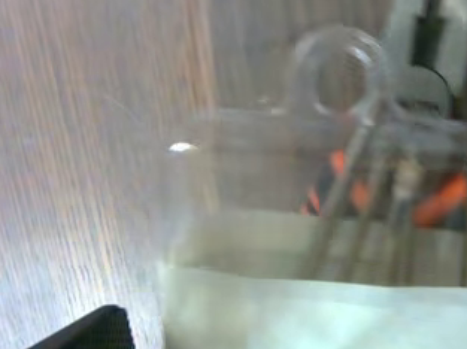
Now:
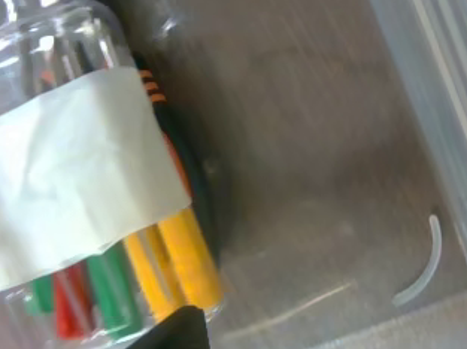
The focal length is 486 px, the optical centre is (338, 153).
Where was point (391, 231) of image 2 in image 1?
out of view
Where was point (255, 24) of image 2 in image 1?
out of view
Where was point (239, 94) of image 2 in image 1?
out of view
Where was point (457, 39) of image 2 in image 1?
out of view
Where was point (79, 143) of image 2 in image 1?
out of view
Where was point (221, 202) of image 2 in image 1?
out of view
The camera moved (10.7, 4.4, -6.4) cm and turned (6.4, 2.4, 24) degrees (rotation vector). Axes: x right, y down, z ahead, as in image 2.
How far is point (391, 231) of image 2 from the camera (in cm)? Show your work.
Same point in image 1: out of view, so can't triangulate
Estimated depth: about 18.7 cm
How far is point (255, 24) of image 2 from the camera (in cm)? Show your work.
Same point in image 1: out of view, so can't triangulate
Estimated depth: about 18.2 cm
